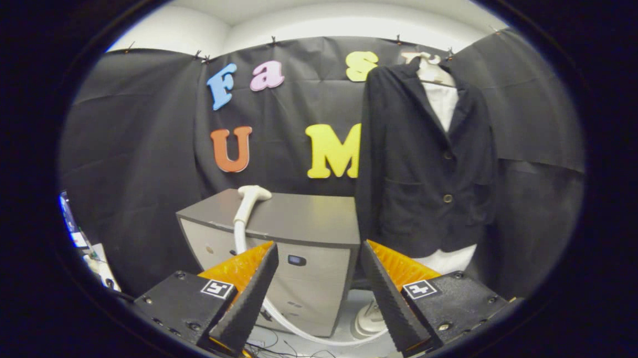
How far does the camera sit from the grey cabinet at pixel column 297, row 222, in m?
0.435 metres
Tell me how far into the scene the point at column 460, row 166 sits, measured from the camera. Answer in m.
0.358 metres
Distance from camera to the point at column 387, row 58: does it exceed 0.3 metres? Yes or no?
yes
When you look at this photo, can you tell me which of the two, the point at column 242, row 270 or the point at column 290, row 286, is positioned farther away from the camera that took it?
the point at column 290, row 286
